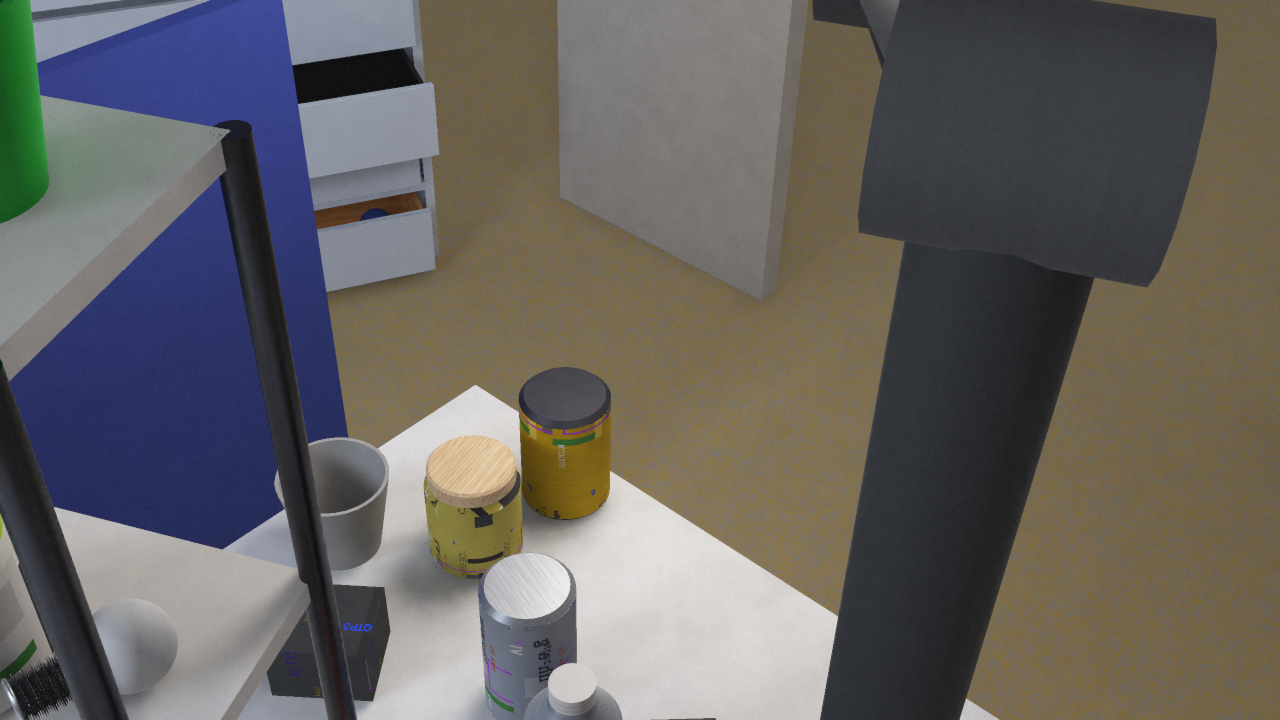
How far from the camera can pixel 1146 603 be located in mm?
2011

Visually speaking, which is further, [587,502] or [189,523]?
[189,523]

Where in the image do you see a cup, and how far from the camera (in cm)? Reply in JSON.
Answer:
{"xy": [344, 489], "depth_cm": 110.1}

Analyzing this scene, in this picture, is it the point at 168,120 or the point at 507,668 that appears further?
the point at 507,668

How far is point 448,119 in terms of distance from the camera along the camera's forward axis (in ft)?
10.071

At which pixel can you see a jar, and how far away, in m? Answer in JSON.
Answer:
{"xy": [472, 505], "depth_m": 1.013}

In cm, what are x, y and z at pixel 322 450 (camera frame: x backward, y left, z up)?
(-107.9, 25.4, -7.2)

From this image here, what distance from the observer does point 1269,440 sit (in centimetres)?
229.9

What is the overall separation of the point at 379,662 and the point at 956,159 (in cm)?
72.6

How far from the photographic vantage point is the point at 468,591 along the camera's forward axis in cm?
105.8

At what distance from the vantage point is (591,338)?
2466mm

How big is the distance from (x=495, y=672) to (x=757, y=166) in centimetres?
161.0

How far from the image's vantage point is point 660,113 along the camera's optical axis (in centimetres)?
250.4

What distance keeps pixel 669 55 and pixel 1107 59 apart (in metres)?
2.101

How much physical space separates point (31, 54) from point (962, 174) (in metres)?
0.318

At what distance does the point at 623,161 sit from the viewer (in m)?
2.637

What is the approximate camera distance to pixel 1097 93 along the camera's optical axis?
36.8cm

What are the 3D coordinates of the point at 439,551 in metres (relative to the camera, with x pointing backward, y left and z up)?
(-1.055, 0.157, -0.150)

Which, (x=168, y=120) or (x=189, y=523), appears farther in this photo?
(x=189, y=523)
